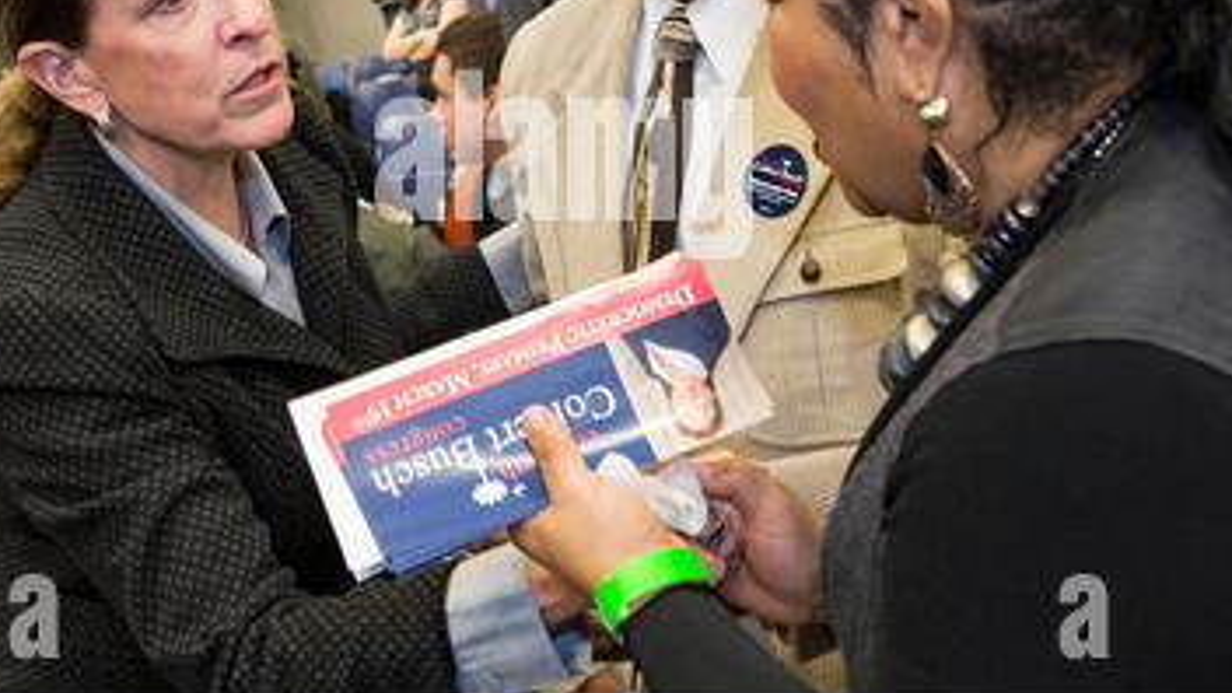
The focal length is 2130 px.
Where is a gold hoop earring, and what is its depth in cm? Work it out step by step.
Location: (946, 176)
Endpoints: (929, 103), (960, 236)
Size in the image = sqrt((960 - 929)^2 + (236 - 103)^2) = 137 px
Physical size: about 6.7 cm
Depth = focal length * physical size / size in the image = 2130 * 6.7 / 137 = 104.2 cm
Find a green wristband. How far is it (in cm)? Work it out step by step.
Location: (649, 579)
Endpoints: (596, 603), (698, 554)
Size in the image = sqrt((698 - 596)^2 + (603 - 554)^2) = 113 px
Physical size: about 5.5 cm
Depth = focal length * physical size / size in the image = 2130 * 5.5 / 113 = 103.7 cm
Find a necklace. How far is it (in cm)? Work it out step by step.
Location: (999, 253)
Endpoints: (866, 439), (1153, 75)
Size in the image = sqrt((1153 - 866)^2 + (439 - 75)^2) = 464 px
Physical size: about 22.0 cm
Depth = focal length * physical size / size in the image = 2130 * 22.0 / 464 = 101.0 cm
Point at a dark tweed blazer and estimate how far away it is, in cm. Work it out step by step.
Location: (183, 439)
Endpoints: (71, 117), (232, 691)
Size in the image = sqrt((232 - 71)^2 + (691 - 117)^2) = 596 px
Physical size: about 33.1 cm
Depth = focal length * physical size / size in the image = 2130 * 33.1 / 596 = 118.3 cm
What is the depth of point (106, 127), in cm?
130.0
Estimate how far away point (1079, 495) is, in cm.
87.5
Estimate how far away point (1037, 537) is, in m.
0.881
